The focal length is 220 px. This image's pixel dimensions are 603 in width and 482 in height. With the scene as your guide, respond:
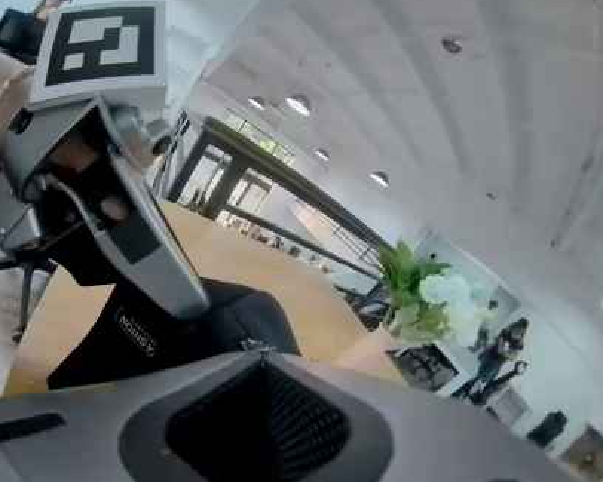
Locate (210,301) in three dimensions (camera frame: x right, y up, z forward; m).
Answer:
(-0.054, -0.037, 0.123)

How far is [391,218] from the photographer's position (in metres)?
6.366

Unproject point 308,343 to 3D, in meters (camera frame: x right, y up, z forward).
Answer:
(0.018, -0.208, 0.435)

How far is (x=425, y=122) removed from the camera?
13.317 ft

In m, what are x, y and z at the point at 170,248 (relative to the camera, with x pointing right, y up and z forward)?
(-0.063, -0.003, 0.095)

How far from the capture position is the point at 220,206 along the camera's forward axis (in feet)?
2.489

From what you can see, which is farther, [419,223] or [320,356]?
[419,223]

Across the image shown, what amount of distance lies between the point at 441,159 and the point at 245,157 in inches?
222.93

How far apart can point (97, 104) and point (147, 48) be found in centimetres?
3.7

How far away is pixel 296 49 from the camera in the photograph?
145.84 inches

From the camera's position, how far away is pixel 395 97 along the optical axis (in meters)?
3.859

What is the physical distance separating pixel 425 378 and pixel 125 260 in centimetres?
362.9

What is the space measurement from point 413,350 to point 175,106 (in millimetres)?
6219

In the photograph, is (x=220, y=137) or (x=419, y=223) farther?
(x=419, y=223)

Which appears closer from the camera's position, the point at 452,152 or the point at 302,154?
the point at 452,152

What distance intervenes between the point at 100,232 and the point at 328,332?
0.530m

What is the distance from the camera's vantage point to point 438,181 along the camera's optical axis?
5.634m

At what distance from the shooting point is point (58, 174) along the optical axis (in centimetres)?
6.2

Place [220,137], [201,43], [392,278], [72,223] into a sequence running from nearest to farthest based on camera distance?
[72,223], [392,278], [220,137], [201,43]

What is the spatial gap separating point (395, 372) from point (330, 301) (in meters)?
0.286

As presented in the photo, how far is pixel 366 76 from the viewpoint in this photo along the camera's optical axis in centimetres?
369.9

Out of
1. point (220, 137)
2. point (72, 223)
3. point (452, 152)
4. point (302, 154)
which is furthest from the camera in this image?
point (302, 154)

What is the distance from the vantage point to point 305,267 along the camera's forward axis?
0.841m
